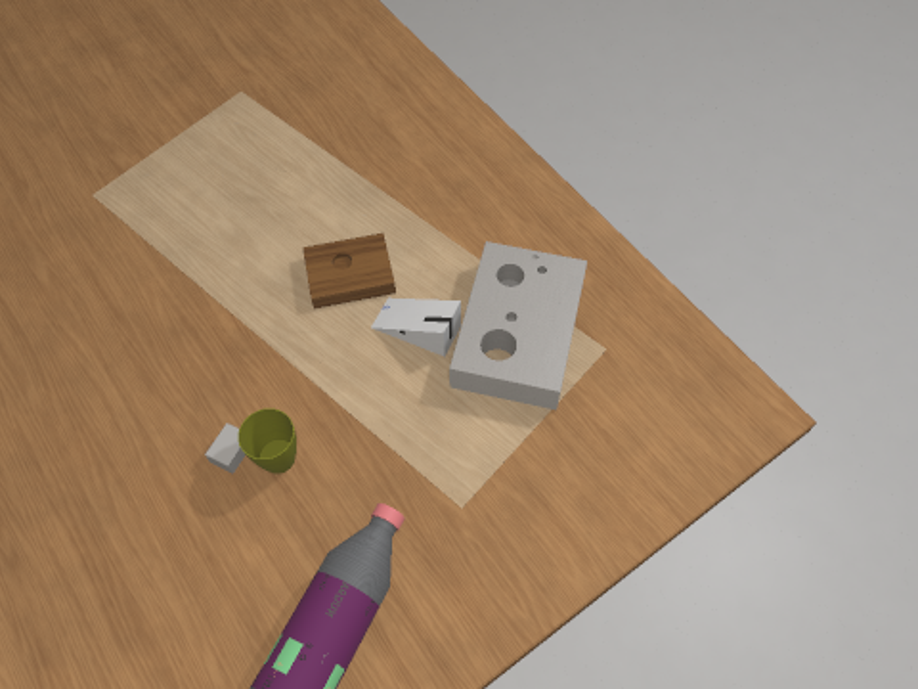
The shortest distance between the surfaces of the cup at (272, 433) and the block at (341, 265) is 6 inches.
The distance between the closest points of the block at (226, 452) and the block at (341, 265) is 7 inches.
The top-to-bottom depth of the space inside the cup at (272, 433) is 2 inches.
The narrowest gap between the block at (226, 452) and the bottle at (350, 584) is 6 inches.
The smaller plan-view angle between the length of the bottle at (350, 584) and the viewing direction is 27°.
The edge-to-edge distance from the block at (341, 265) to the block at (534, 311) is 4 inches.
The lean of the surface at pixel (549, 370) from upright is 90°.
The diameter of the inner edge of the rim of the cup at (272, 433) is 2 inches.
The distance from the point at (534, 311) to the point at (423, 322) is 5 inches.
